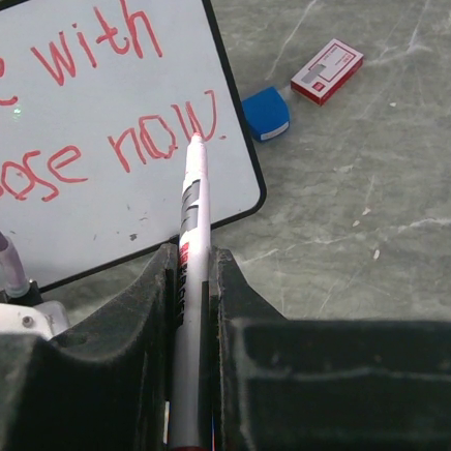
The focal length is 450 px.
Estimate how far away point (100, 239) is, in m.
0.363
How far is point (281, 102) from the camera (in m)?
0.425
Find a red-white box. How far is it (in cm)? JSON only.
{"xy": [338, 60], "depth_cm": 44.4}
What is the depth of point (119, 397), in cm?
5.8
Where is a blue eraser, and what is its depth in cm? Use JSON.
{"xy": [265, 109], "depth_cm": 42.5}
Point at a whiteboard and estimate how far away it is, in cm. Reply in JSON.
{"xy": [27, 110], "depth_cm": 31.0}
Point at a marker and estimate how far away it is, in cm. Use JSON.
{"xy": [188, 399], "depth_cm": 9.5}
